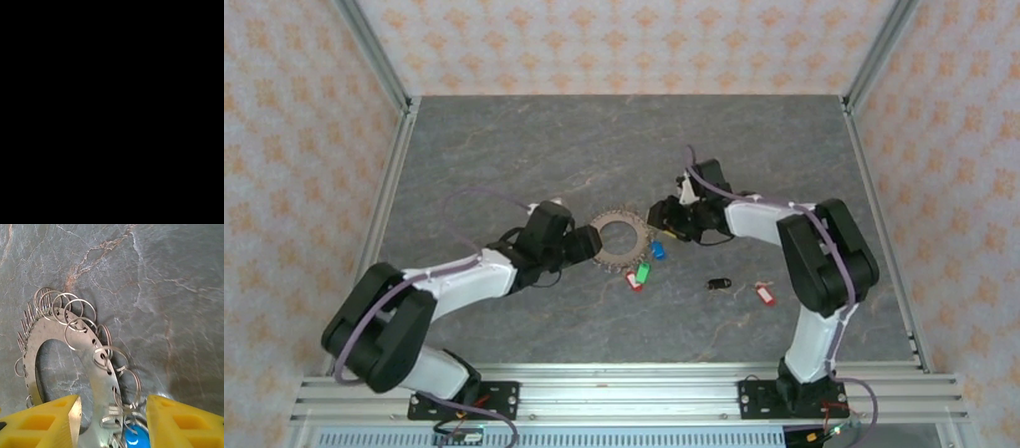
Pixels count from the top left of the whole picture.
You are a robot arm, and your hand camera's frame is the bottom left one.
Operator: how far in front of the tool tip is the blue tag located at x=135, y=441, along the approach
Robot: 0.007 metres
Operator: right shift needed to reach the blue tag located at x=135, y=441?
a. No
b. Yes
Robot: b.
